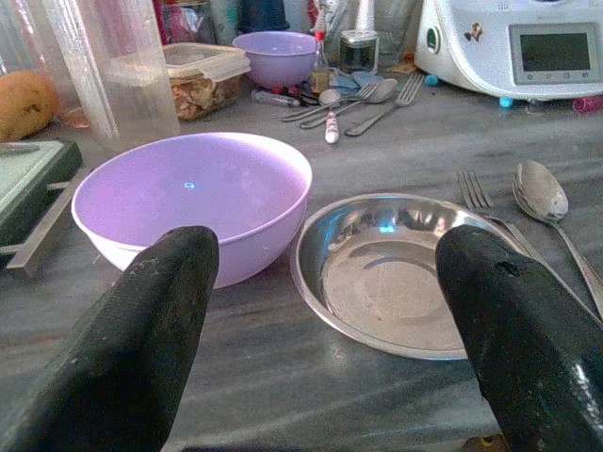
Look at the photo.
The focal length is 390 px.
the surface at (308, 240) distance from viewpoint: 23.9 cm.
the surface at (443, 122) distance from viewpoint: 46.6 cm.
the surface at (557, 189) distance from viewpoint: 30.4 cm.
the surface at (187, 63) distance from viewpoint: 45.5 cm.
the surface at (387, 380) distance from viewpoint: 18.8 cm.
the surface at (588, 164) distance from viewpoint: 37.2 cm.
